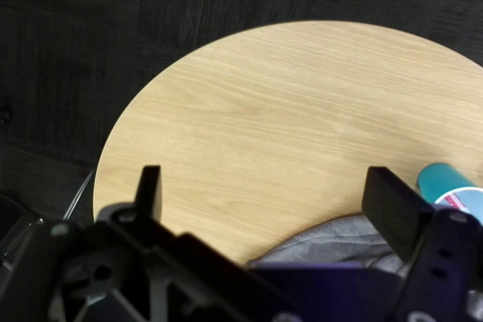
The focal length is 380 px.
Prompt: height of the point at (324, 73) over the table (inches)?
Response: ~0.0 inches

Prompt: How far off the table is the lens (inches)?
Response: ~26.2 inches

